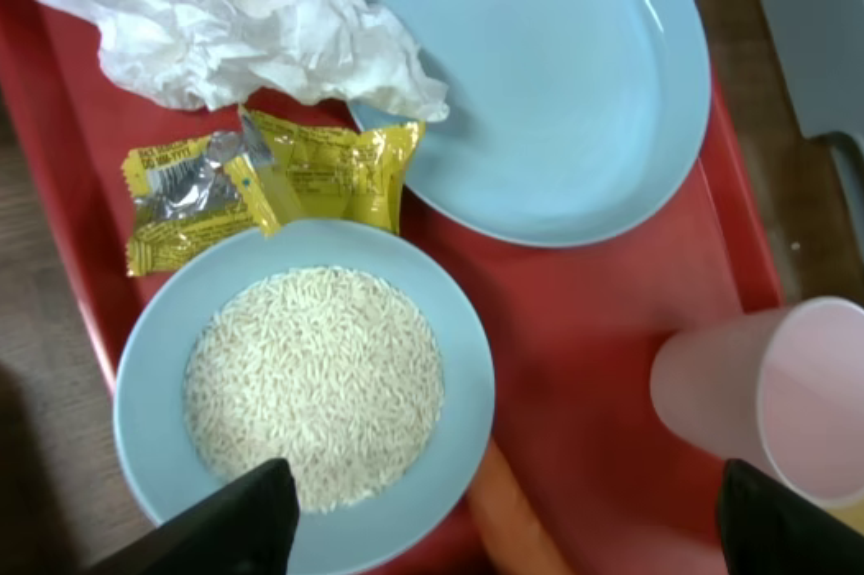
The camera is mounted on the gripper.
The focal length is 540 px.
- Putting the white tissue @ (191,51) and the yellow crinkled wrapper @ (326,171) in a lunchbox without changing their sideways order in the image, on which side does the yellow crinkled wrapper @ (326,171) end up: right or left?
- right
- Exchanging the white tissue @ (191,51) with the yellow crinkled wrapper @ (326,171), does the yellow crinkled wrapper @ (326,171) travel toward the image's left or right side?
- left
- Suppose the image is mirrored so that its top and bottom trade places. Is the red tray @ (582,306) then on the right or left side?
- right
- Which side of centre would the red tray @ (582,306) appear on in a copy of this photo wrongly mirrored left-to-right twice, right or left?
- right
